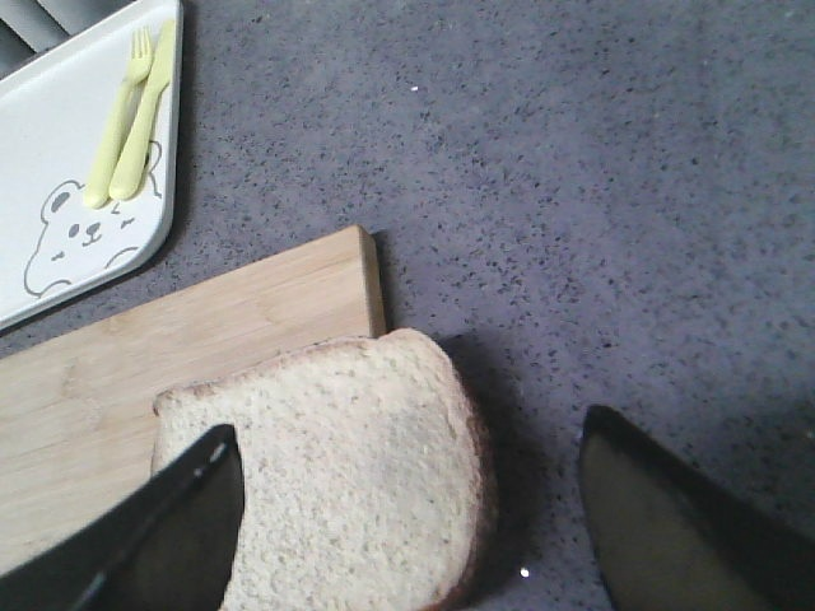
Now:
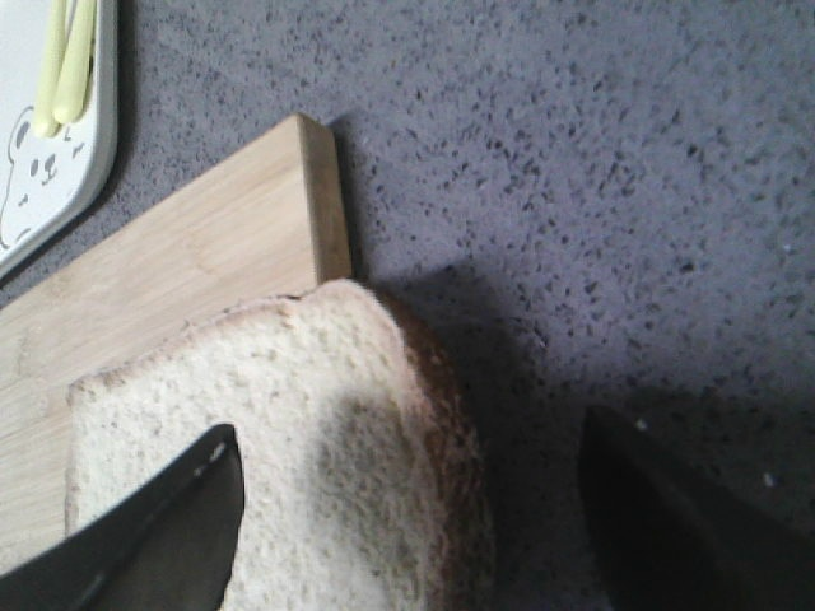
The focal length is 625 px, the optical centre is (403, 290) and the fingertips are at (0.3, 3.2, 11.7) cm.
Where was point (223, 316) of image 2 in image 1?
[313, 347]
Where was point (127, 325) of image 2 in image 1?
[194, 358]
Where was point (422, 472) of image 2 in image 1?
[463, 441]
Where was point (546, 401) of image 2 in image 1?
[523, 420]
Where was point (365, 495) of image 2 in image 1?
[423, 457]
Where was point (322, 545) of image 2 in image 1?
[392, 489]
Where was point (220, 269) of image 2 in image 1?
[287, 322]
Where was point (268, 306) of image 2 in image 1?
[350, 342]
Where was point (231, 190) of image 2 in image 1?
[299, 268]
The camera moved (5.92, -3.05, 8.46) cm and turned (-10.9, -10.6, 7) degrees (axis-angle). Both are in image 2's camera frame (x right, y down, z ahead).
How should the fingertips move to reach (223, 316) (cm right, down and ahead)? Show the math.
Same point in image 1: (313, 347)
Lens distortion: small
Without the rotation = (313, 347) rotated by (10.9, 10.6, -7) degrees = (430, 231)
Parallax in x = 430 − 223 = 207 px
Pixels from centre = 430 − 403 = 27 px
Depth = (focal length × move right − pixels from centre × move ahead) ÷ parallax = (625 × 5.92 − 27 × 8.46) ÷ 207 = (3700 − 228.42) ÷ 207 = 3471.58 ÷ 207 = 16.8 cm
Right of the camera = (x − centre x) × depth ÷ focal length = (223 − 403) × 16.8 ÷ 625 = -4.8 cm
Down from the camera = (y − centre y) × depth ÷ focal length = (316 − 290) × 16.8 ÷ 625 = 0.7 cm
Offset = (right, down, depth) − fingertips = (-4.8, 0.7, 16.8) − (0.3, 3.2, 11.7) = (-5.1, -2.5, 5.1) cm
Between the fingers? no
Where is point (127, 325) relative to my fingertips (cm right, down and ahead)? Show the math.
Same point in image 1: (194, 358)
Lens distortion: small
Without the rotation = (194, 358) rotated by (10.9, 10.6, -7) degrees = (319, 255)
Parallax in x = 319 − 127 = 192 px
Pixels from centre = 319 − 403 = -84 px
Depth = (focal length × move right − pixels from centre × move ahead) ÷ parallax = (625 × 5.92 − (-84) × 8.46) ÷ 192 = (3700 − (-710.64)) ÷ 192 = 4410.64 ÷ 192 = 23.0 cm
Right of the camera ≈ -10.0 cm
Down from the camera ≈ 1.2 cm
Offset = (right, down, depth) − fingertips = (-10.0, 1.2, 23.0) − (0.3, 3.2, 11.7) = (-10.3, -2.0, 11.3) cm
Between the fingers? no
